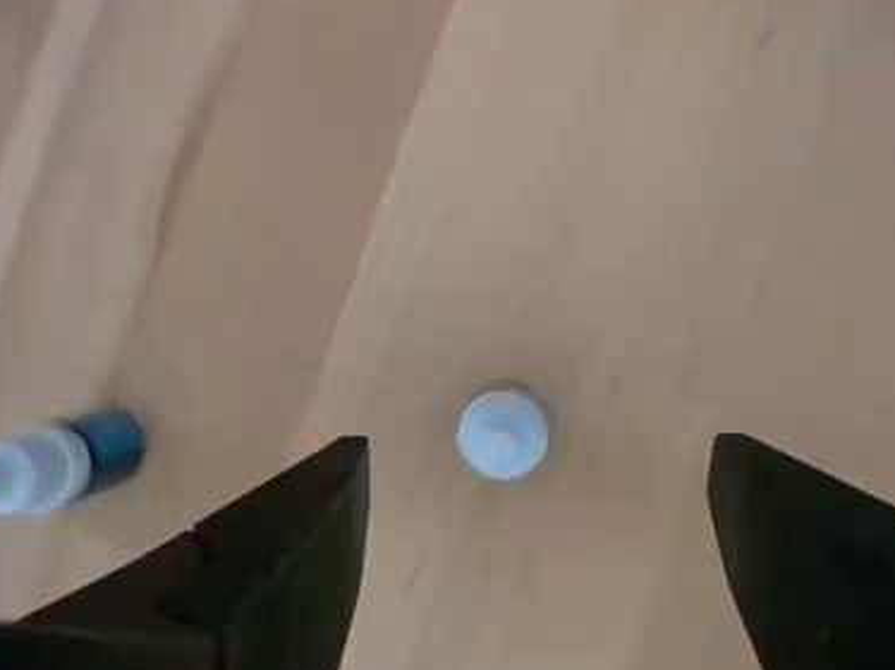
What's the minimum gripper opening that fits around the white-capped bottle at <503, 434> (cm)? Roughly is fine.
about 2 cm

